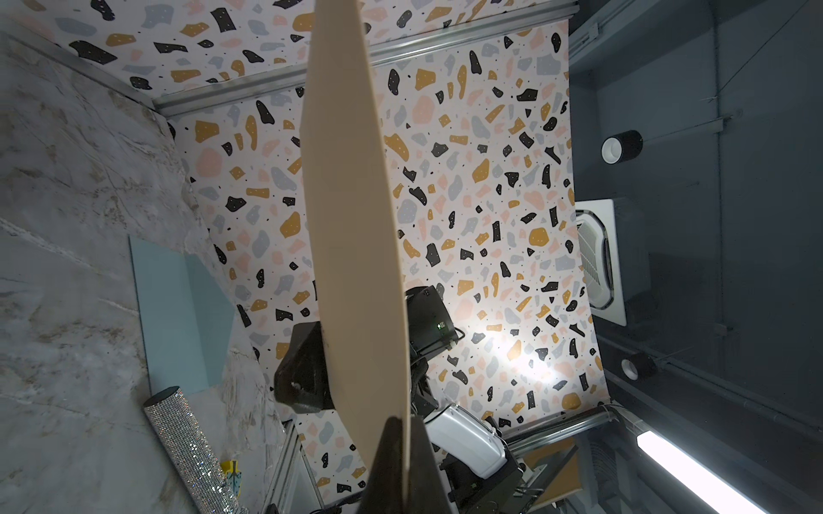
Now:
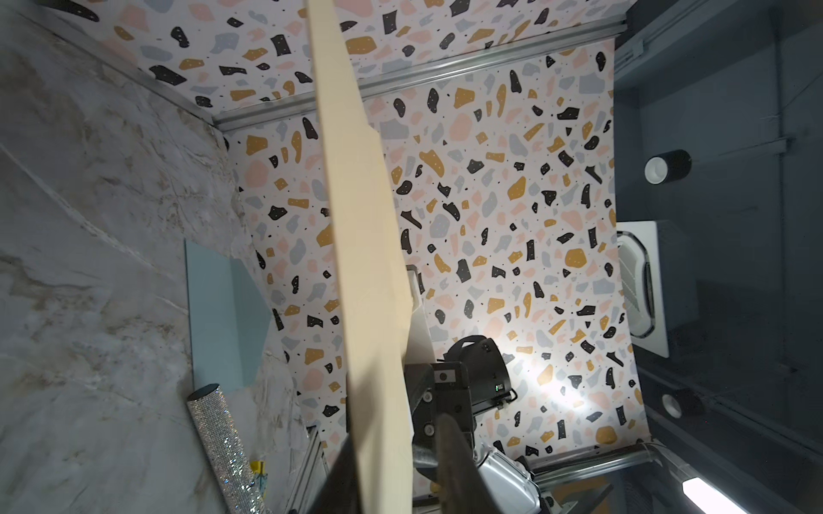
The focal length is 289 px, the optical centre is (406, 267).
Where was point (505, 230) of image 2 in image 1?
[471, 213]
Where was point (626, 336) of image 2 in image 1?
[587, 308]
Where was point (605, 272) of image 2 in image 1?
[566, 249]
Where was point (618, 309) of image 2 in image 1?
[579, 284]
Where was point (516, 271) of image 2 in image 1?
[483, 253]
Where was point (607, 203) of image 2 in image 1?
[566, 183]
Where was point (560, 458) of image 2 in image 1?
[530, 426]
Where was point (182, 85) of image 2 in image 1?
[112, 63]
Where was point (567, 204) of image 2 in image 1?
[529, 184]
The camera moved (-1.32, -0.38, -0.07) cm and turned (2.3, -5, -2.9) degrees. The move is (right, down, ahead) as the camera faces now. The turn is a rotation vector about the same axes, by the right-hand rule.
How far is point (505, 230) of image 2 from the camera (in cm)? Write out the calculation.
In image 1: (471, 213)
Lens distortion: small
Without the rotation = (471, 213) rotated by (-2.3, 5, 2.9) degrees = (500, 228)
Disparity in x = 500 − 505 = -5 px, too small to triangulate
Depth by eye ≈ 76.3 cm
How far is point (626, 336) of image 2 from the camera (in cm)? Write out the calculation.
In image 1: (587, 308)
Lens distortion: small
Without the rotation = (587, 308) rotated by (-2.3, 5, 2.9) degrees = (623, 333)
Disparity in x = 623 − 626 = -3 px, too small to triangulate
Depth by eye ≈ 85.3 cm
